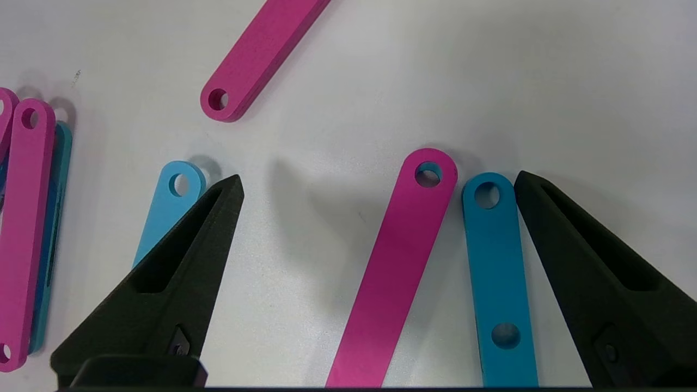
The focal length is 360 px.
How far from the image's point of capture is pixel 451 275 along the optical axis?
13.5 centimetres

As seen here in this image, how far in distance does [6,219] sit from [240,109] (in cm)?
12.4

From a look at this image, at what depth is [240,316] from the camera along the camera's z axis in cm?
15.3

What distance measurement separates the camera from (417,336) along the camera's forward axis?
138mm

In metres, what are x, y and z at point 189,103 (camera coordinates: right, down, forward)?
(-0.071, -0.043, 0.156)

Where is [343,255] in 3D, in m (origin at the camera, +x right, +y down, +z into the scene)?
(-0.003, 0.022, 0.144)

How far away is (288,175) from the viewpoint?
14.8 cm

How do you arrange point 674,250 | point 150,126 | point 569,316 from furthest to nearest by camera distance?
point 150,126, point 674,250, point 569,316

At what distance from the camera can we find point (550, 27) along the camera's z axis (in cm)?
12.8

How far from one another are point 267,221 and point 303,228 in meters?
0.016

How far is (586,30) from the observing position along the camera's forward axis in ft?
0.411

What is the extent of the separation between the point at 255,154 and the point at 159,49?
0.068 meters

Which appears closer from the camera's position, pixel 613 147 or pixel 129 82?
pixel 613 147

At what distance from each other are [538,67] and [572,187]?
0.149ft

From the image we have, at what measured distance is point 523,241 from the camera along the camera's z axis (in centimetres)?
13.0

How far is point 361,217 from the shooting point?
14.2 cm

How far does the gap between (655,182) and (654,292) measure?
2.64 inches

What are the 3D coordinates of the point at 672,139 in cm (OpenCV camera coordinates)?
(11.0, -2.1, 12.1)

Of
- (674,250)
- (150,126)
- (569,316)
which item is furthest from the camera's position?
(150,126)

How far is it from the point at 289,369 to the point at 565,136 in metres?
0.142

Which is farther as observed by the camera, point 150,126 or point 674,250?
point 150,126

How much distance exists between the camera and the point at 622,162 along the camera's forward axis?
0.405ft
